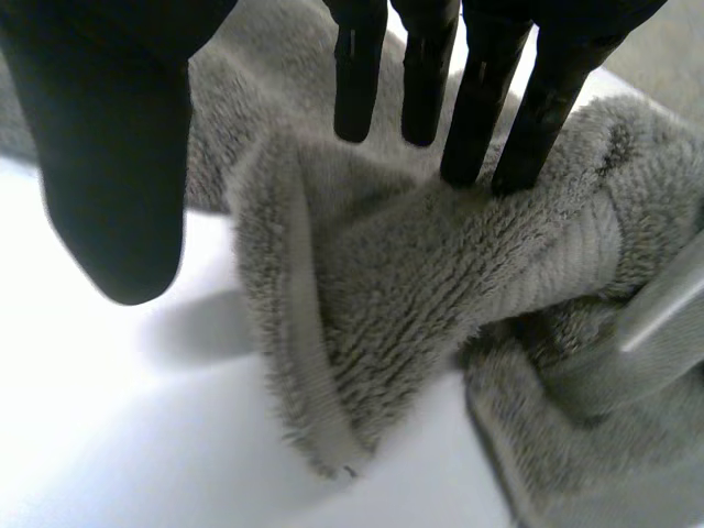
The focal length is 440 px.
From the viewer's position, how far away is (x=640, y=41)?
604mm
